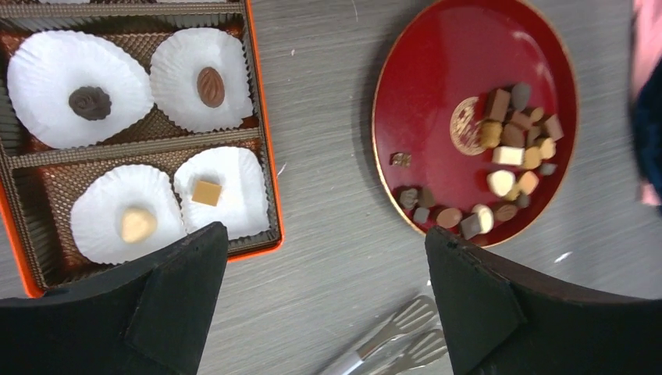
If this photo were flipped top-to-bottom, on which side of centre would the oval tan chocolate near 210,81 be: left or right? Left.
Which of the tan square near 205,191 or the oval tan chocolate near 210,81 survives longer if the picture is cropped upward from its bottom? The oval tan chocolate.
